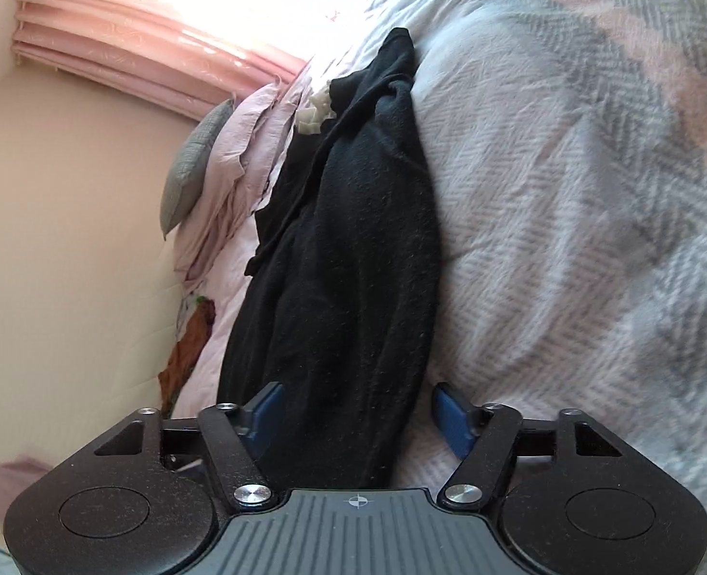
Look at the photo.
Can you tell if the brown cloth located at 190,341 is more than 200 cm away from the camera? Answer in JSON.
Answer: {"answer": false}
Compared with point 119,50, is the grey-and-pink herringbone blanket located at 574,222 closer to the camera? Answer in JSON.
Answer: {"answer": true}
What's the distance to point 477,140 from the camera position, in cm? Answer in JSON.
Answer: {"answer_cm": 17.7}
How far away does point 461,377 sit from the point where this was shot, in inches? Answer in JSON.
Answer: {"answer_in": 5.4}
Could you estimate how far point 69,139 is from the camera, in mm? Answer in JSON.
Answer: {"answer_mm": 1432}
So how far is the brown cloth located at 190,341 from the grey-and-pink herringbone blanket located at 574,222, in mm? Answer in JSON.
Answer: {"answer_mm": 1023}
